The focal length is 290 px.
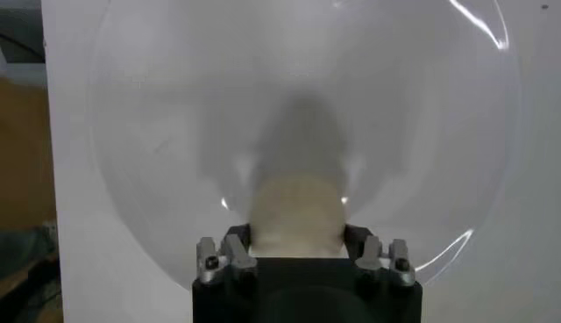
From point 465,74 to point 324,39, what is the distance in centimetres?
11.6

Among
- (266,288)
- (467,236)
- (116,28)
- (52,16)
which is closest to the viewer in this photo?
(266,288)

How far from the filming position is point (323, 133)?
23.7 cm

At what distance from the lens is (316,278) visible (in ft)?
0.49

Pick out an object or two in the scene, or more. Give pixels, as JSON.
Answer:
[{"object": "bun", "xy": [294, 215]}]

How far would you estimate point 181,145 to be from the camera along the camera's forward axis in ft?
0.76

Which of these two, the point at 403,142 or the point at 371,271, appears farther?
the point at 403,142

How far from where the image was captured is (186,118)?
0.23m

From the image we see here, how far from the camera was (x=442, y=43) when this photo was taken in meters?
0.22

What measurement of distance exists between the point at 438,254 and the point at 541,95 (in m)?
0.16

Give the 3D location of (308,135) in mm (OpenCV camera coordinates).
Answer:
(20, -22, 237)

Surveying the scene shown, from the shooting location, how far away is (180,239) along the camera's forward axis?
23.6 centimetres

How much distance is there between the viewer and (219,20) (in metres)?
0.22

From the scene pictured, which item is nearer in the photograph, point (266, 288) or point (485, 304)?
point (266, 288)

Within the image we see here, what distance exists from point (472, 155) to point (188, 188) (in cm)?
24.0

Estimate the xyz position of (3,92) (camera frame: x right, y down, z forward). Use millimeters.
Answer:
(-904, -226, 920)

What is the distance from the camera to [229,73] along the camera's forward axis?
226mm

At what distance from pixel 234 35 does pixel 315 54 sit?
0.07 m
